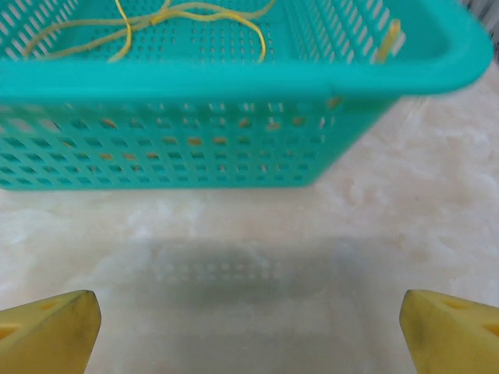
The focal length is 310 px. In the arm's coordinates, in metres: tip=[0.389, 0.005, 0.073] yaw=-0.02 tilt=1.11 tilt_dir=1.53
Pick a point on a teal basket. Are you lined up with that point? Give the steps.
Teal basket: pixel (234, 78)
Where the gripper would land if it went straight down: (247, 346)
Error right in the image: about -0.006 m
Error up in the image: about 0.048 m
Image right, in the arm's axes = (cos(yaw), sin(yaw)) = (cos(-0.02), sin(-0.02)) = (1.000, -0.020)
Image up, in the arm's axes = (-sin(yaw), cos(yaw)) = (0.020, 1.000)
Move = error right * image right + error up * image up = -0.006 * (1.000, -0.020) + 0.048 * (0.020, 1.000) = (-0.005, 0.048) m
New position = tip + move = (0.389, 0.005) + (-0.005, 0.048) = (0.384, 0.053) m
Length of the move = sqrt((-0.005)^2 + 0.048^2) = 0.048 m
Lined up (within 0.02 m)? 0.048 >= 0.02, so no
